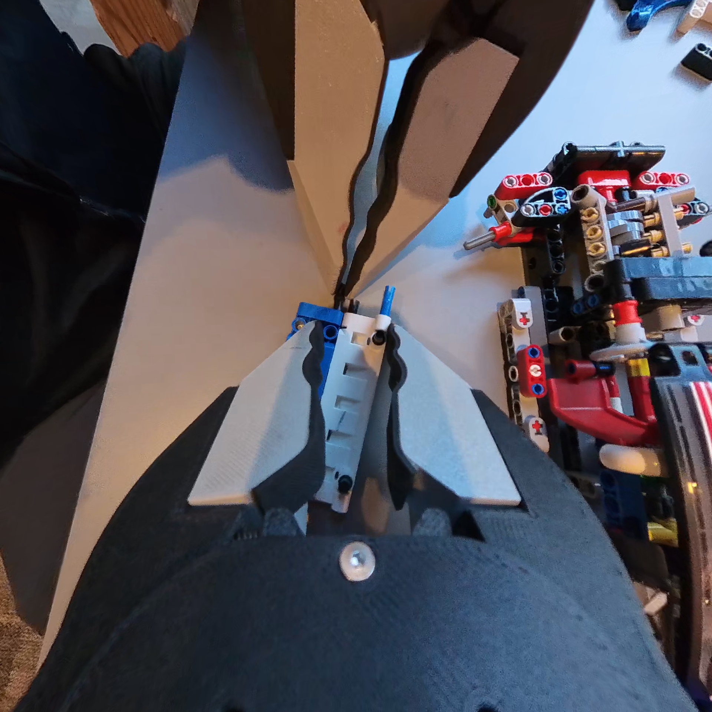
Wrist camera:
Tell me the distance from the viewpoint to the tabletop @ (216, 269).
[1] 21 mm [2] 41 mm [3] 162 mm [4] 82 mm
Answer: 3
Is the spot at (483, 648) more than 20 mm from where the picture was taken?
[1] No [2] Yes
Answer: 2
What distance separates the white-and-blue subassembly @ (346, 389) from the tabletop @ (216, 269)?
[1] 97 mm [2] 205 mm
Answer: 1
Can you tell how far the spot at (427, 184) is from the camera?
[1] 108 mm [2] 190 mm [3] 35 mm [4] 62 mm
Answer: 1
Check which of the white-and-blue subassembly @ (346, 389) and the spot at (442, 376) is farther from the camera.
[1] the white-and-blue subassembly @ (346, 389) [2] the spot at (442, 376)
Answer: 1
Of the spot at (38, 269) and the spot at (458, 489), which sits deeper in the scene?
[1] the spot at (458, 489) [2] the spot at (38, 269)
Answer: 2
